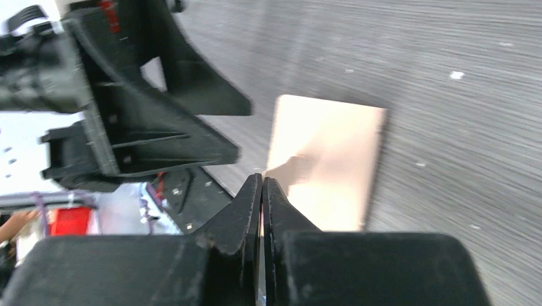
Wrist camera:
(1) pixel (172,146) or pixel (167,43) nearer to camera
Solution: Pixel (172,146), it seems.
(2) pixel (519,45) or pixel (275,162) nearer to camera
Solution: Pixel (519,45), it seems.
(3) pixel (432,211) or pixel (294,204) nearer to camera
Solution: Pixel (432,211), it seems.
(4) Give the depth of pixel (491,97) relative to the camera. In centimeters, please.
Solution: Approximately 18.2 centimetres.
